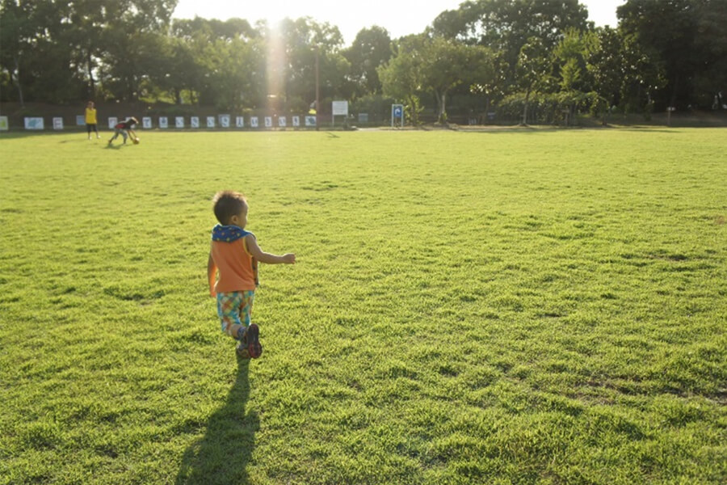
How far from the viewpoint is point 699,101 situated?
43.8 metres

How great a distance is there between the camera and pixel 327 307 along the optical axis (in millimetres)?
4305

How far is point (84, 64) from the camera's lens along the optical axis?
153 feet

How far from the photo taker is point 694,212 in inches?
288

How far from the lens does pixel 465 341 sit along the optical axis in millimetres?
3607

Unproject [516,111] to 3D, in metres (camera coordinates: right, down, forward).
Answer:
(12.27, -10.46, 41.38)

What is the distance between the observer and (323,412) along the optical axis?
2.82 metres

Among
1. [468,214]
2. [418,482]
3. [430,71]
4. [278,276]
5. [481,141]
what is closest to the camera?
[418,482]

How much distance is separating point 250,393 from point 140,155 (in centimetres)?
1551

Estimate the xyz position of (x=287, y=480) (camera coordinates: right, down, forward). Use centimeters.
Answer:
(-34, 108, 235)

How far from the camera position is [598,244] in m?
5.93

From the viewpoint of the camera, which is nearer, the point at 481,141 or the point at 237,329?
the point at 237,329

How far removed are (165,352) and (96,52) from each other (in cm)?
5036

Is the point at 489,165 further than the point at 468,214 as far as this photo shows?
Yes

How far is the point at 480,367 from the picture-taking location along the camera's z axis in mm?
3244

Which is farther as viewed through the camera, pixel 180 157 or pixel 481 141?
pixel 481 141

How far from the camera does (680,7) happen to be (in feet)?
137

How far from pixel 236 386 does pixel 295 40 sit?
5346 centimetres

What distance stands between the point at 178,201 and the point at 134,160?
7.13 m

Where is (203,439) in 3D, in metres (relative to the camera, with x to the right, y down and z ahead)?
(-0.82, 1.00, 2.63)

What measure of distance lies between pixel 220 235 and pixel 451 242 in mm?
3511

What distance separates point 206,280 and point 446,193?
17.8ft

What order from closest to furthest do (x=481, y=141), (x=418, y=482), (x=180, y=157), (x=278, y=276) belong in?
1. (x=418, y=482)
2. (x=278, y=276)
3. (x=180, y=157)
4. (x=481, y=141)
